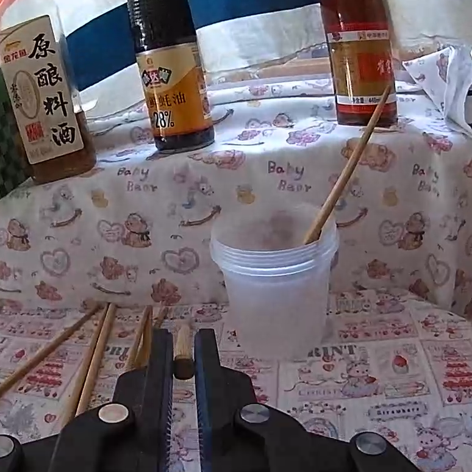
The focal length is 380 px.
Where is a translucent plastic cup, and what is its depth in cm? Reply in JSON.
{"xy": [275, 275], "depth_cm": 23.9}
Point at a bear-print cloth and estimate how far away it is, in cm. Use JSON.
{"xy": [434, 213], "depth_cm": 28.4}
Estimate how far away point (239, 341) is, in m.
0.310
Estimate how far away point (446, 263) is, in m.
0.285
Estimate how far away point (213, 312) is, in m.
0.363
